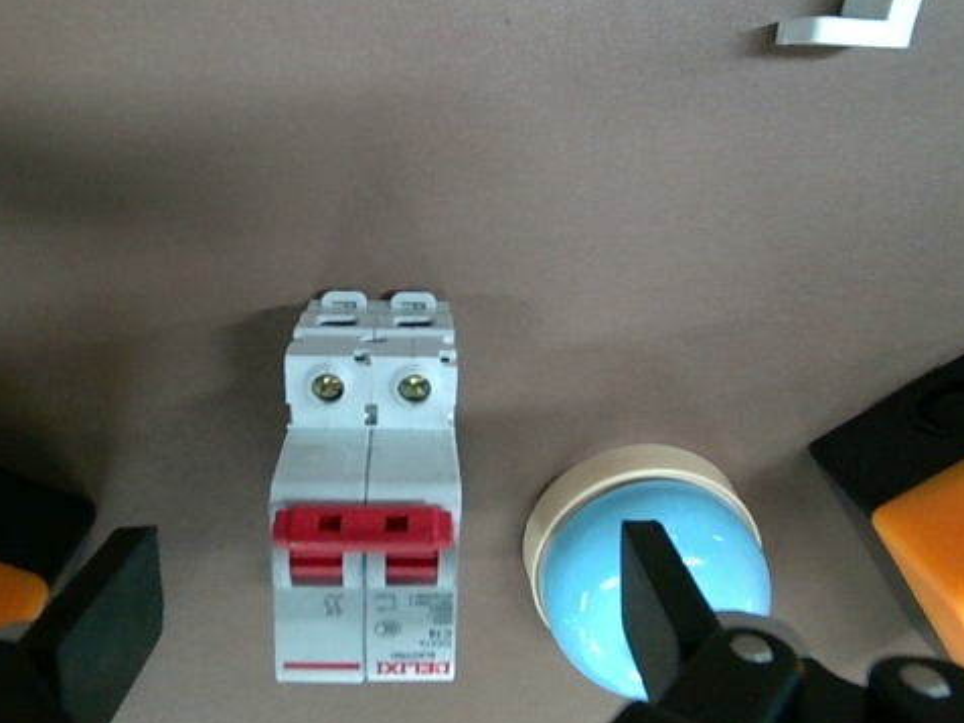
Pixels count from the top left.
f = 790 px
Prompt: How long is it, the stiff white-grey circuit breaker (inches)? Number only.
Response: 3.3

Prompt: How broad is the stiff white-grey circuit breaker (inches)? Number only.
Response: 1.3

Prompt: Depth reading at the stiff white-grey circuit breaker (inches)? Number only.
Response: 5.8

